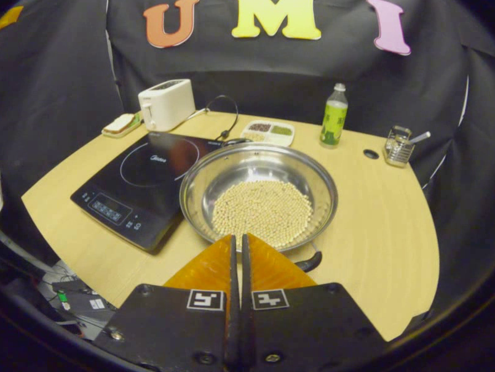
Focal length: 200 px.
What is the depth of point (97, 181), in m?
0.367
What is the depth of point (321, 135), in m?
0.559
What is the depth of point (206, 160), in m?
0.393
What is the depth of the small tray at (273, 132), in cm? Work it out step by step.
Real span ≈ 16.5 cm
Edges: (244, 128), (293, 135)
Span in the image = √((293 − 244)² + (135 − 128)²) = 49 px
Depth = focal length × real span ÷ span in the image = 200 × 16.5 ÷ 49 = 67.3 cm
